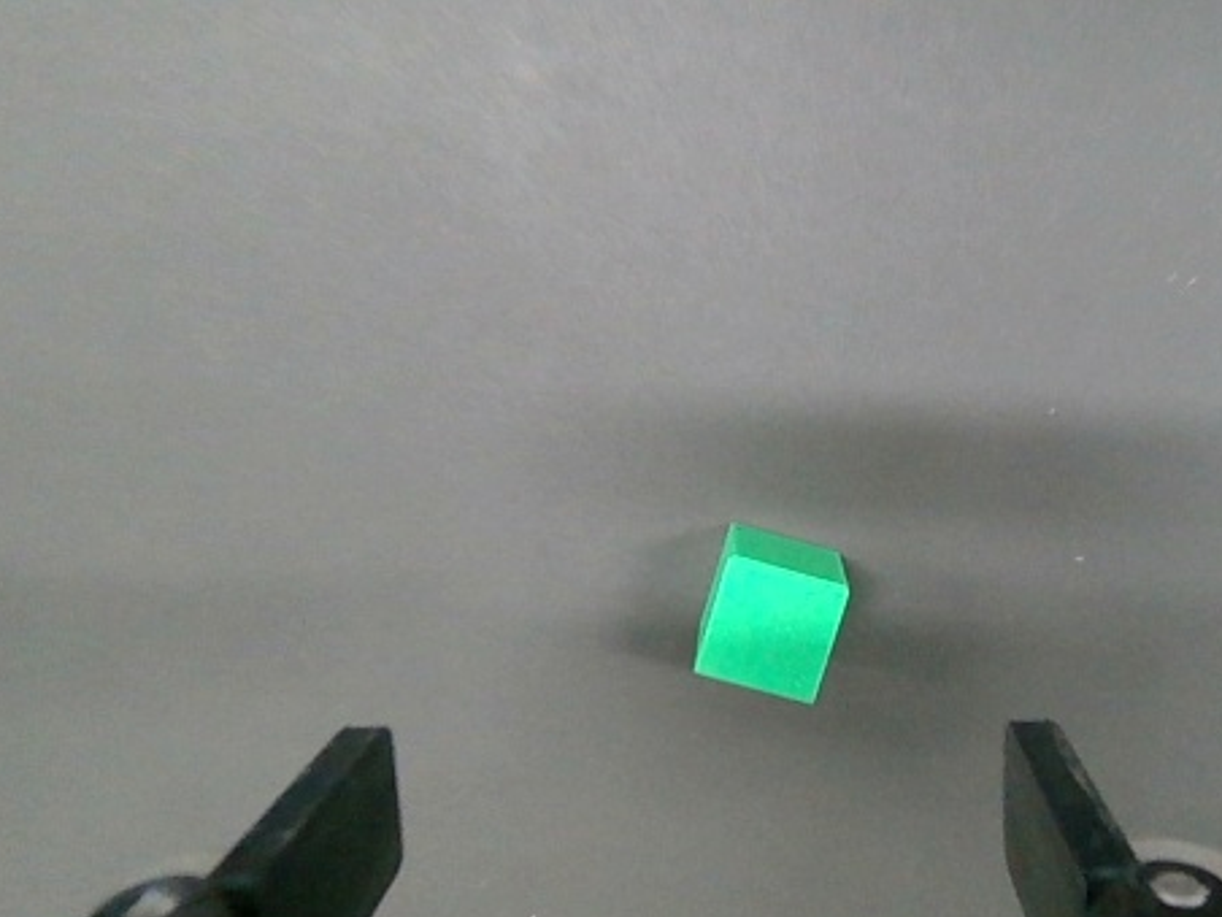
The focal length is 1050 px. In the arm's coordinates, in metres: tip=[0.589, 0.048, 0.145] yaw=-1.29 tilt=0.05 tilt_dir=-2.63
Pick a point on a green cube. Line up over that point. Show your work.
Green cube: pixel (771, 612)
Going straight down, the gripper lands at: (727, 573)
Offset right in the image ≈ 0.012 m
Offset up in the image ≈ -0.012 m
Image right, in the arm's axes = (cos(yaw), sin(yaw)) = (cos(-1.29), sin(-1.29)) = (0.277, -0.961)
Image up, in the arm's axes = (-sin(yaw), cos(yaw)) = (0.961, 0.277)
Move = offset right × image right + offset up × image up = 0.012 × (0.277, -0.961) + (-0.012) × (0.961, 0.277) = (-0.008, -0.015) m
Goal = tip + move = (0.589, 0.048) + (-0.008, -0.015) = (0.581, 0.033) m
Distance to move = √((-0.008)² + (-0.015)²) = 0.017 m
Lined up already (within 0.02 m)? 0.017 < 0.02, so yes
